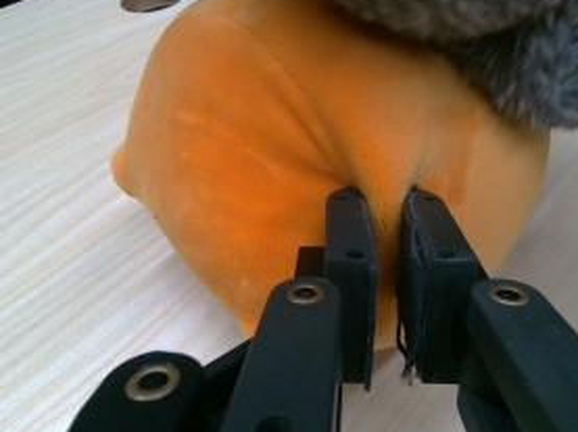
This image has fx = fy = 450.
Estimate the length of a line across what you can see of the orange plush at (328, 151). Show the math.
Actual size ≈ 8.6 cm
Edges: (221, 298), (409, 42)
Size in pixels = √((409 − 221)² + (298 − 42)²) = 318 px
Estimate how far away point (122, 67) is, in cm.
28.8
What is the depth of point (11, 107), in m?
0.265
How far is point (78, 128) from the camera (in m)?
0.249
